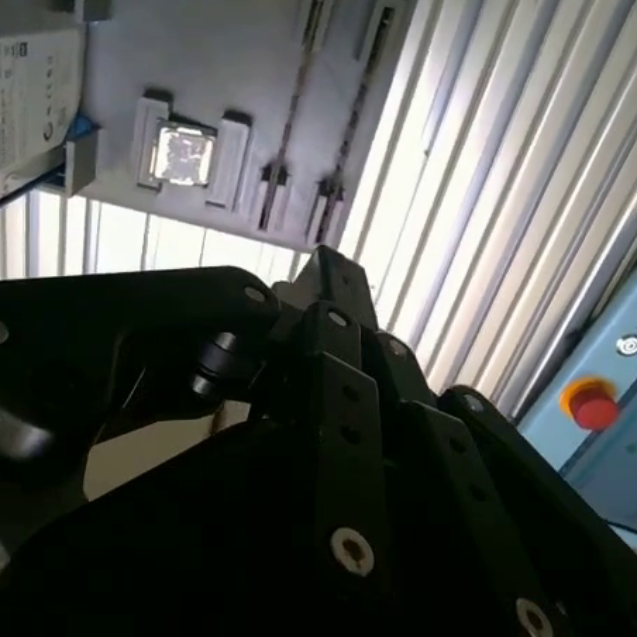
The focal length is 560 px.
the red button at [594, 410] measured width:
1.1 inches
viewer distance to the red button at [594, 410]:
14.9 inches
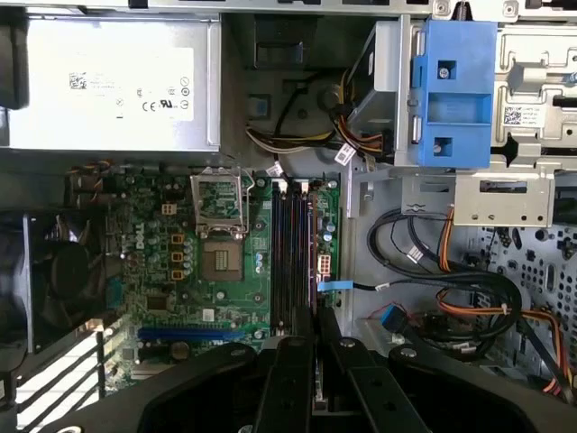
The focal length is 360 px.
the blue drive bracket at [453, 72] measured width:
1.8 inches
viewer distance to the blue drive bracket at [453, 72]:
7.9 inches
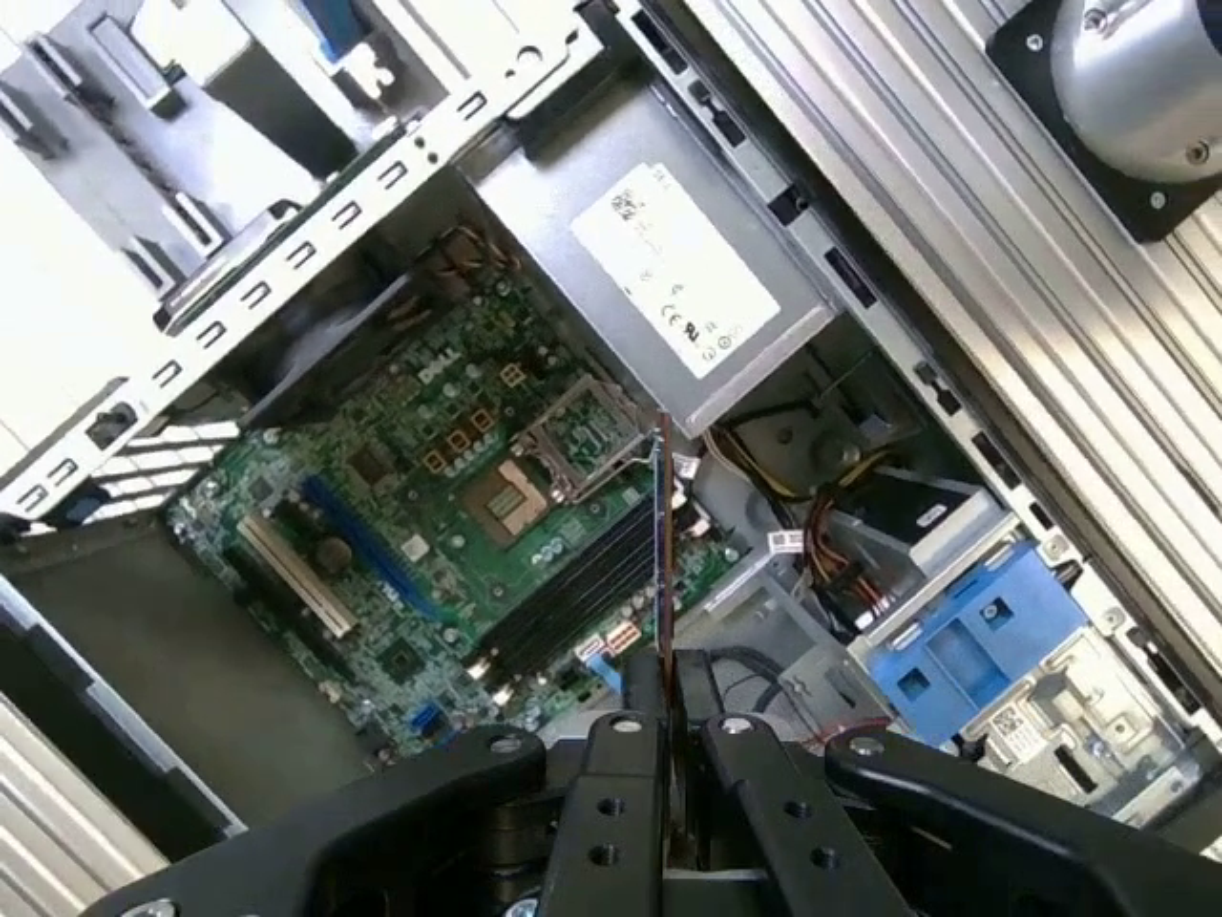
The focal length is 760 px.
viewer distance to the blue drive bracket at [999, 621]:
11.8 inches
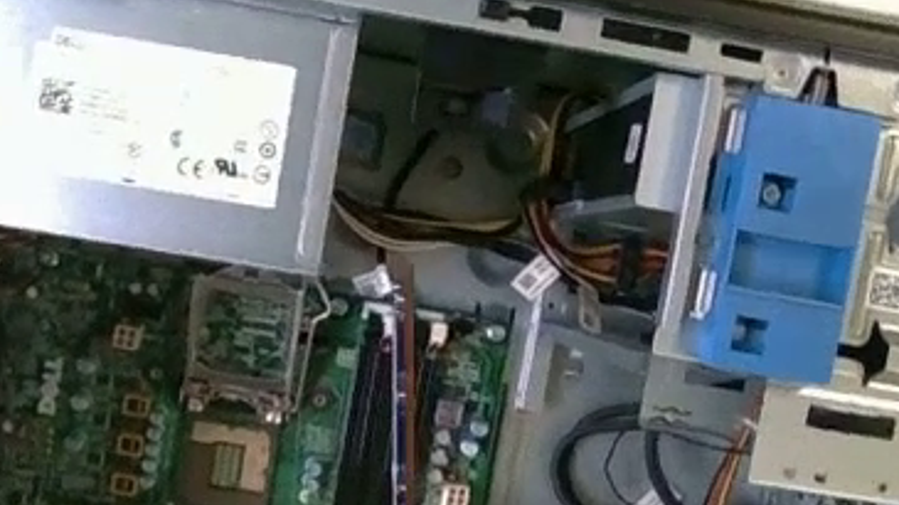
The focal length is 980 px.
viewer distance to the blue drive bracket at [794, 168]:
11.3 inches
